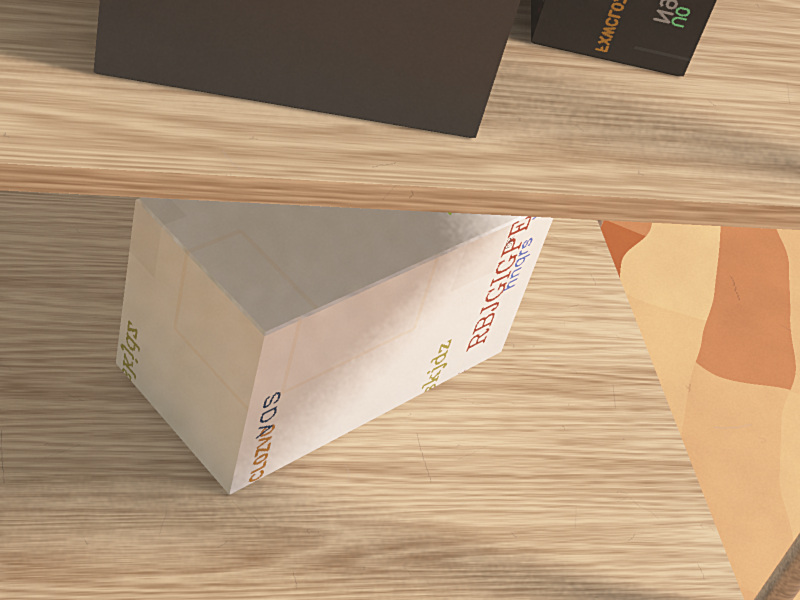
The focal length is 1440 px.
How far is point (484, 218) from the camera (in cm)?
48.1
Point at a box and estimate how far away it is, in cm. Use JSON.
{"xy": [308, 317], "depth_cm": 43.2}
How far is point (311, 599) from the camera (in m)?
0.453
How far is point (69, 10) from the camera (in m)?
0.332
